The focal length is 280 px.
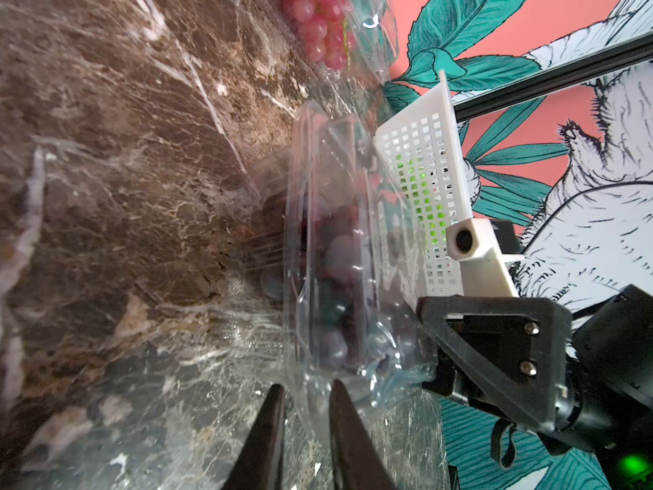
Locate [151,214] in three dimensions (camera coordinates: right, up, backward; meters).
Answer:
(-0.074, 0.012, -0.112)

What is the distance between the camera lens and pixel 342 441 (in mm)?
70

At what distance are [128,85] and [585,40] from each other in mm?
743

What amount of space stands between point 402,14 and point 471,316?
451 mm

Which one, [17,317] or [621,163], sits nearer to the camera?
[17,317]

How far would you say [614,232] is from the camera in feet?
1.79

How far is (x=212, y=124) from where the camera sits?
14.7 cm

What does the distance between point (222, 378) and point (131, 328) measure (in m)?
0.05

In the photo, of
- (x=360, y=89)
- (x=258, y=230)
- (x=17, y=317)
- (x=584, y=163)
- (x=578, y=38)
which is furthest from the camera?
(x=584, y=163)

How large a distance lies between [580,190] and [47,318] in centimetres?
76.0

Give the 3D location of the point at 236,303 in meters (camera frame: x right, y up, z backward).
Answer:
(-0.049, -0.029, -0.147)

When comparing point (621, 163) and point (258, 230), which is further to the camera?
point (621, 163)

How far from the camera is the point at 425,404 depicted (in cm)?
47.8

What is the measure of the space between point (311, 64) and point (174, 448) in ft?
0.96

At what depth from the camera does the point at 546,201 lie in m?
0.59

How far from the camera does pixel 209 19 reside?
154 millimetres

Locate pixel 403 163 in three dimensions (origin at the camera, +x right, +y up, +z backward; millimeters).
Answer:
(104, 106, -392)

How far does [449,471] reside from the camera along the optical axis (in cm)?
61.6

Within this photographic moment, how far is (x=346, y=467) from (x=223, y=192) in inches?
5.02

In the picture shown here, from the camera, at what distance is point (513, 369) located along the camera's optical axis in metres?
0.16

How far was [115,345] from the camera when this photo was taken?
9.5cm

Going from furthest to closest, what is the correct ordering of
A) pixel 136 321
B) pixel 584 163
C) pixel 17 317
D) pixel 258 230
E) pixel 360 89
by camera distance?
1. pixel 584 163
2. pixel 360 89
3. pixel 258 230
4. pixel 136 321
5. pixel 17 317

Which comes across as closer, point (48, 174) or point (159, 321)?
point (48, 174)
